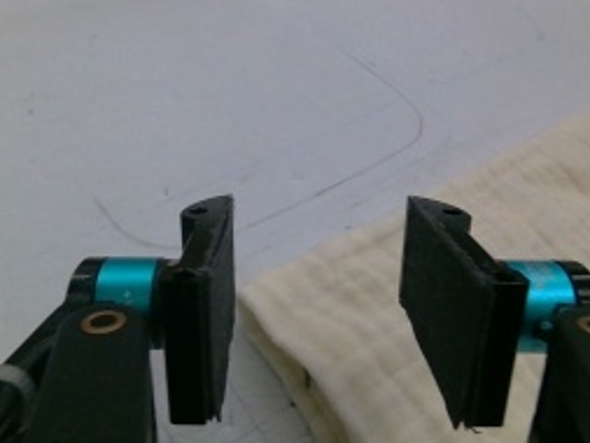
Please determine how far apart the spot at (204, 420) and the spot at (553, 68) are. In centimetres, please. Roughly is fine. I get 28 centimetres.
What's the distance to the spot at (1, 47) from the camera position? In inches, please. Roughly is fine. I'd say 9 inches.
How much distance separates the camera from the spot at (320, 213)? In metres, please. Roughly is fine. That's 0.18 metres.
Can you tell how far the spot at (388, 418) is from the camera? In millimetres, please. It's roughly 137 millimetres from the lens.
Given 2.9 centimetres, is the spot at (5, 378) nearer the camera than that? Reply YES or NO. NO
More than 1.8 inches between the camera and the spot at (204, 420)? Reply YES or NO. YES
